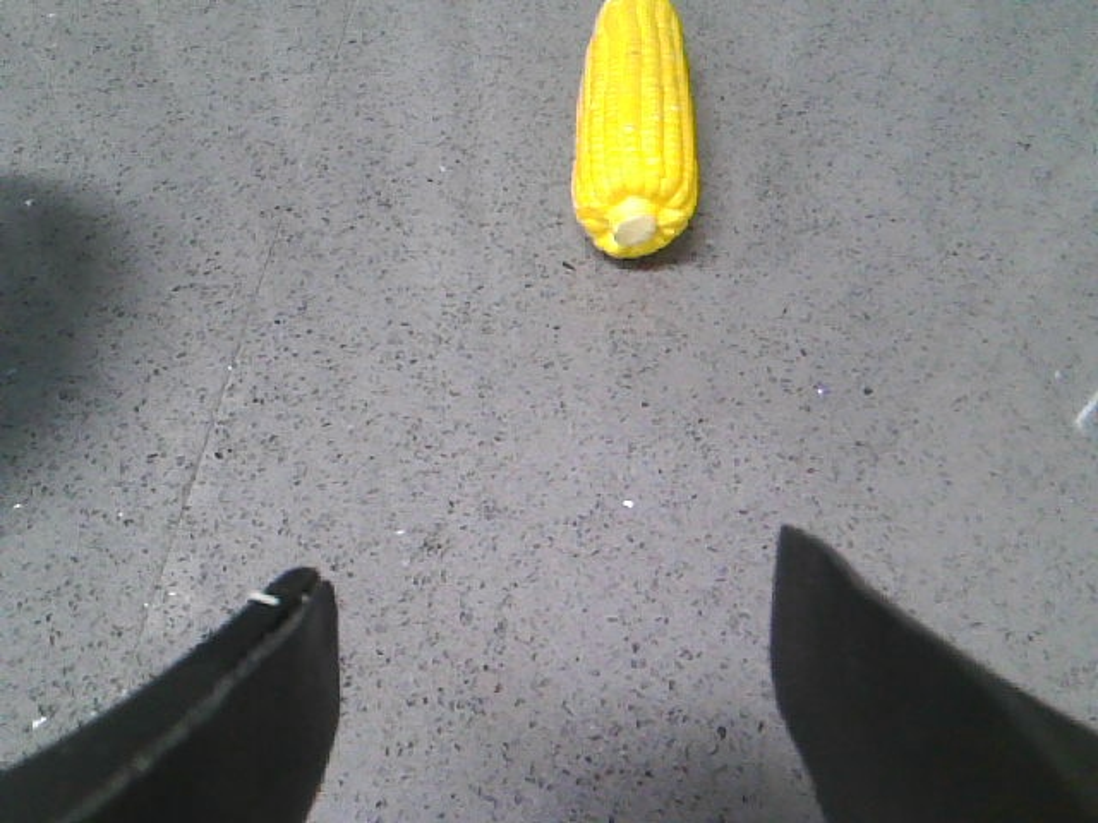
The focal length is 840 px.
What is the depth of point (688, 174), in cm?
32.3
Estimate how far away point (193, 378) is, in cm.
31.3
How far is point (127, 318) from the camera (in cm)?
32.9
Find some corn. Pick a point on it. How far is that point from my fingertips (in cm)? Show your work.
Where the fingertips would meet: at (565, 623), depth ≈ 11.7 cm
Corn: at (635, 172), depth ≈ 31.6 cm
Forward = object depth - fingertip depth = 31.6 - 11.7 = 19.9 cm
Right of the fingertips ≈ 3.1 cm
Down from the fingertips ≈ -11.4 cm
Straight-line distance = sqrt(forward^2 + right^2 + down^2) = sqrt(19.9^2 + 3.1^2 + (-11.4)^2) = 23.1 cm
